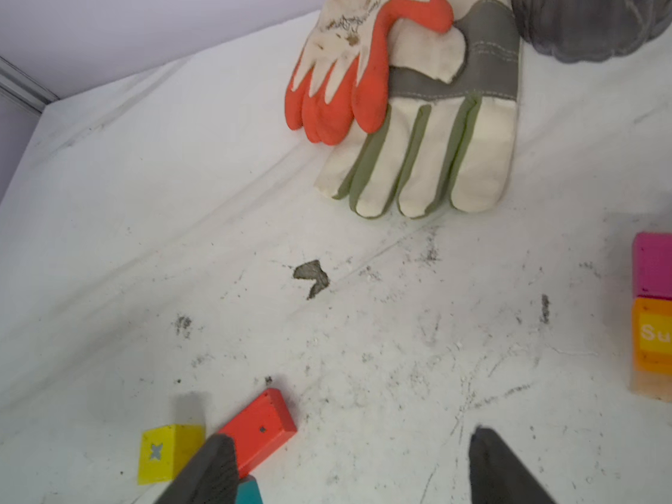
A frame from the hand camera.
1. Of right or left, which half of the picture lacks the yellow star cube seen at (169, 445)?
right
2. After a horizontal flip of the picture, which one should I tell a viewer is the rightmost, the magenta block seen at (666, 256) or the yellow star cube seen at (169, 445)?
the yellow star cube
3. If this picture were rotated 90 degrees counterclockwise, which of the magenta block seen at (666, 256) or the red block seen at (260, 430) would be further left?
the magenta block
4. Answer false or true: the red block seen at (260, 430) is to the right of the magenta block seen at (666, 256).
false
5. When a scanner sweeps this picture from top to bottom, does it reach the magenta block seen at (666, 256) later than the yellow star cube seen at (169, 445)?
no
